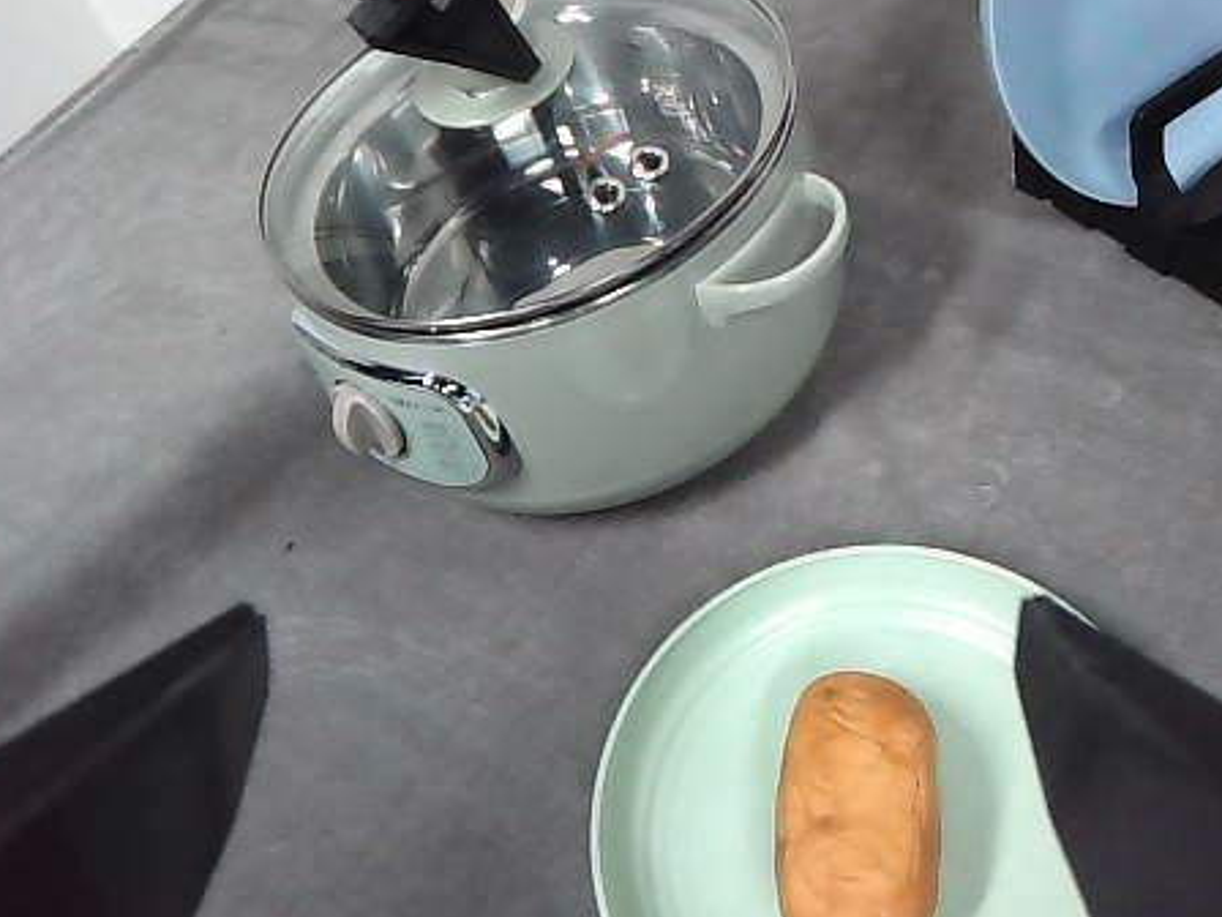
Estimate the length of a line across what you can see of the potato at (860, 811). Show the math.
Physical span: about 5.1 cm
Edge pixels: (776, 811), (939, 811)
Span in pixels = 939 - 776 = 163 px
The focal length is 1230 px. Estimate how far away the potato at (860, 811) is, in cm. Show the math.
Depth = focal length * physical span / span in pixels = 1230 * 5.1 / 163 = 38.5 cm
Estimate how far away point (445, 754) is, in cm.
50.0
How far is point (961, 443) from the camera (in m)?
0.53
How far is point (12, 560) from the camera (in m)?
0.64
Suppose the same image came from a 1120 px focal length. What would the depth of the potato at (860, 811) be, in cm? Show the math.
Depth = focal length * physical span / span in pixels = 1120 * 5.1 / 163 = 35.0 cm
